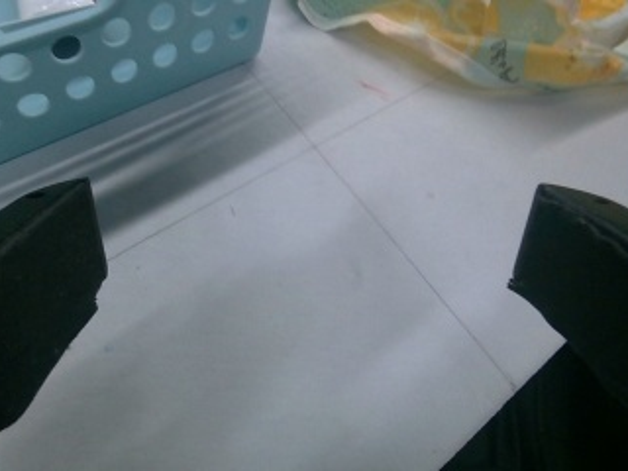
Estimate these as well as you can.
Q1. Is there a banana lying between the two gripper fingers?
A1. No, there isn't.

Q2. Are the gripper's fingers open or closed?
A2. Open, spread wide apart

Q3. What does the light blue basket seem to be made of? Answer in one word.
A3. Plastic

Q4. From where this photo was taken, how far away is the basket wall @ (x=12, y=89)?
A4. About 11.3 cm

